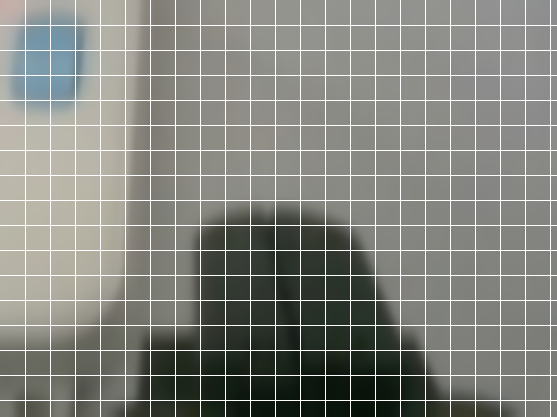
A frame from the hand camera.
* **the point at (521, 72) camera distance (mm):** 195
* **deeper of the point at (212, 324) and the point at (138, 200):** point at (138, 200)
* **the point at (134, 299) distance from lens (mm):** 149
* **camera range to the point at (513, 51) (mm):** 197
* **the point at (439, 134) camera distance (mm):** 187
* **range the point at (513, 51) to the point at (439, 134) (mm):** 27
